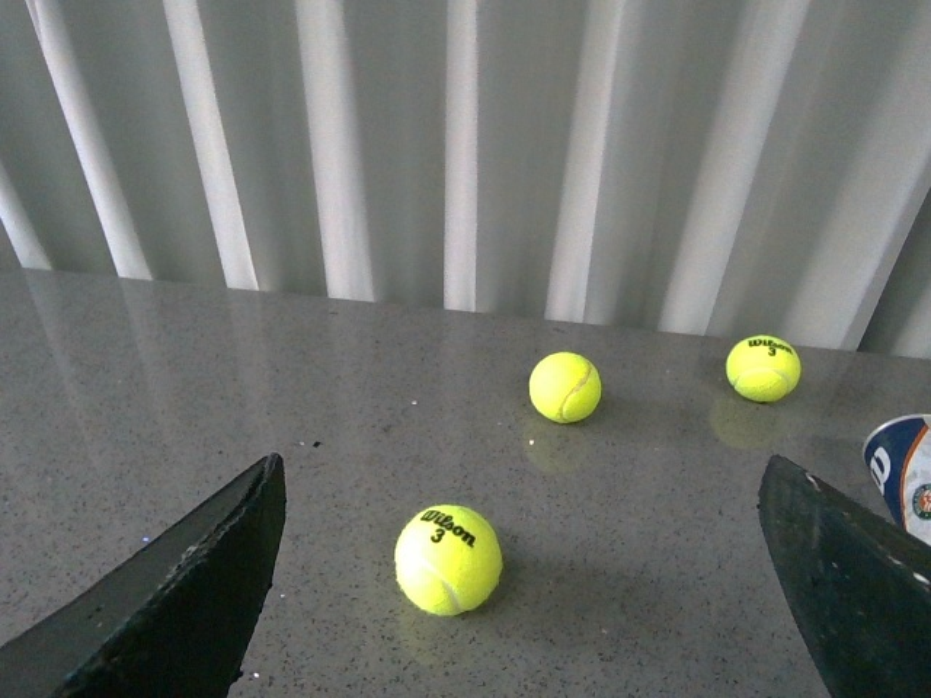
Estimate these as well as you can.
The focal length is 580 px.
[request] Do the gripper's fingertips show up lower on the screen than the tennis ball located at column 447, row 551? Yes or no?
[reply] no
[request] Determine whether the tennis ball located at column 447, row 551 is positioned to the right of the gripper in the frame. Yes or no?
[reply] no
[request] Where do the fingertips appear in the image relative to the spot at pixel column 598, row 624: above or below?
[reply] above
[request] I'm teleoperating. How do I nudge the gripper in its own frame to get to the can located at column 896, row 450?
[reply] right by 293 mm; down by 187 mm; forward by 238 mm
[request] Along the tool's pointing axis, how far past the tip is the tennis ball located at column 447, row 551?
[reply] ~164 mm
